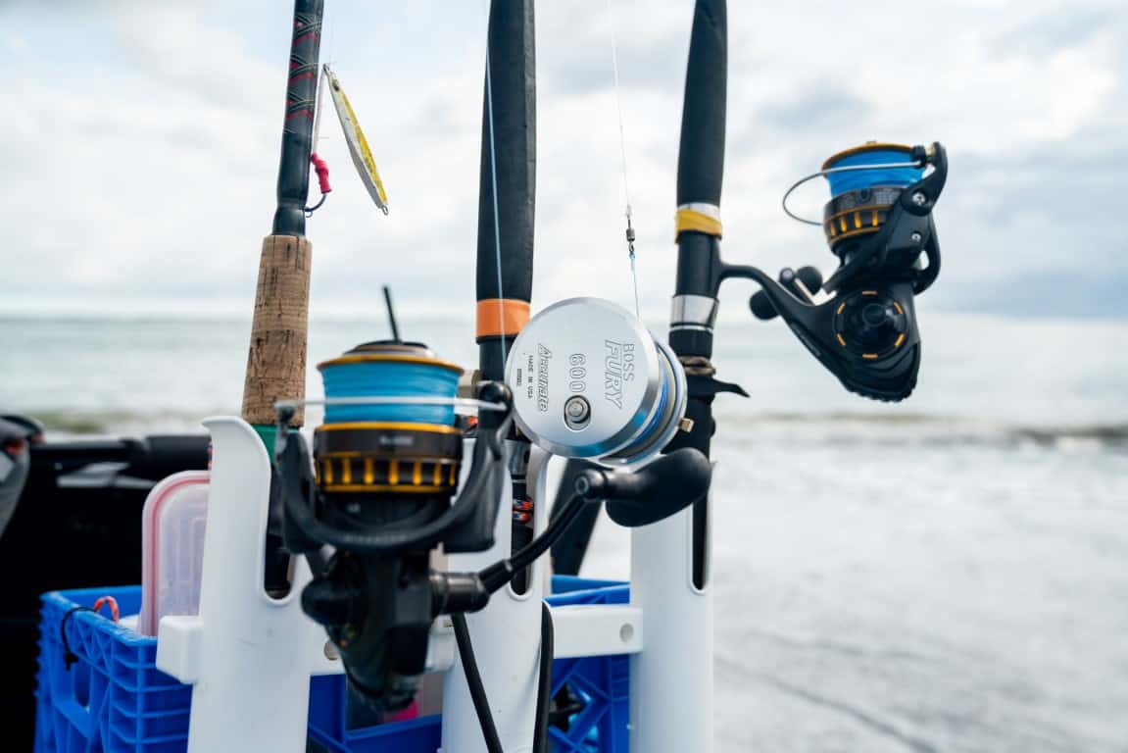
Q: What distance separates the reel spool @ (388,436) from the camera? In inches, please.
A: 27.1 in
Q: how far is the reel spool @ (388,436) from the fishing lure @ (356,140) in real life
In inches, please.
A: 10.6 in
Q: I'm wondering how far the surface at (873,313) is from the surface at (493,139). In inches, please.
A: 11.3 in
Q: Straight-line distance, the surface at (669,543) to the surface at (525,475)? In inches, please.
A: 4.9 in
